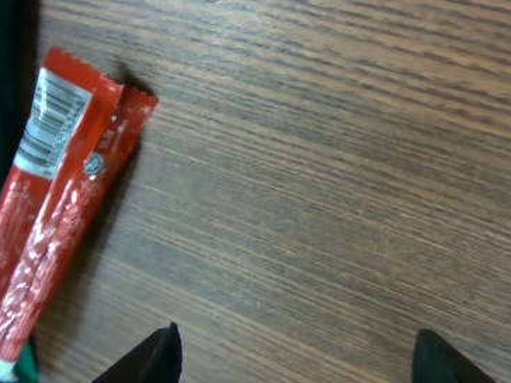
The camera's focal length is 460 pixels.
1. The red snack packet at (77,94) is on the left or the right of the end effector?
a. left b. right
a
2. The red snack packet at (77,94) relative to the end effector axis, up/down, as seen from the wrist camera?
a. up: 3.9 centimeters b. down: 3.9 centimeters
a
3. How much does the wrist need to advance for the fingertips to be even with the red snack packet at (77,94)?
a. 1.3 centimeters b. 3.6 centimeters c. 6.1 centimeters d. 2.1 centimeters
c
